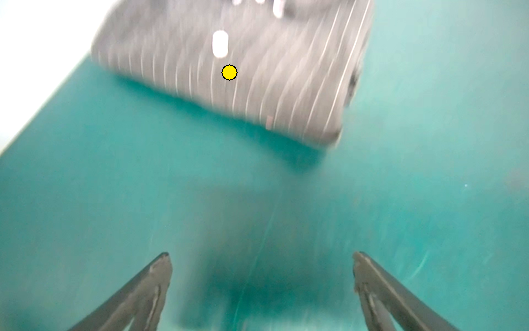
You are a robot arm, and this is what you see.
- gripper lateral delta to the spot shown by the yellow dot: left by 24 mm
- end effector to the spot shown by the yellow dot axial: 96 mm
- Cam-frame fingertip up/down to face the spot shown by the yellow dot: up
